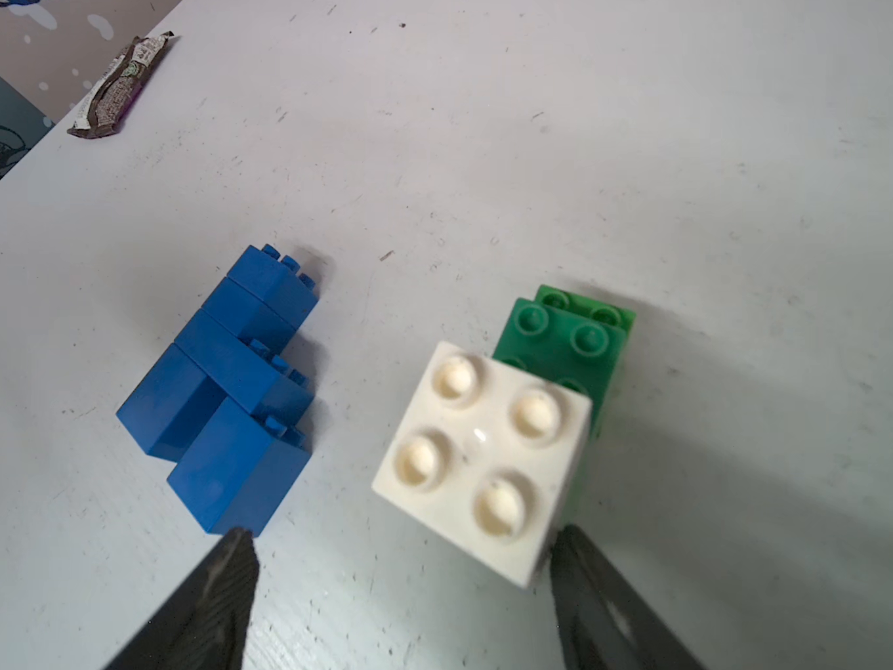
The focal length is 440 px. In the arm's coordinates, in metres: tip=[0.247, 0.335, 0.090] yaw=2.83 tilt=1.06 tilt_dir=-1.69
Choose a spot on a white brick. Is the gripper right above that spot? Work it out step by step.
White brick: pixel (485, 453)
Where the gripper would land: (477, 569)
Error right in the picture ~ 0.021 m
Error up in the picture ~ 0.013 m
Picture right, in the arm's axes = (cos(yaw), sin(yaw)) = (cos(2.83), sin(2.83)) = (-0.952, 0.307)
Picture up, in the arm's axes = (-sin(yaw), cos(yaw)) = (-0.307, -0.952)
Move = error right * picture right + error up * picture up = 0.021 * (-0.952, 0.307) + 0.013 * (-0.307, -0.952) = (-0.024, -0.006) m
Target = tip + move = (0.247, 0.335) + (-0.024, -0.006) = (0.223, 0.329) m
Distance to move = sqrt((-0.024)**2 + (-0.006)**2) = 0.025 m
Lined up (within 0.02 m)? 0.025 >= 0.02, so no
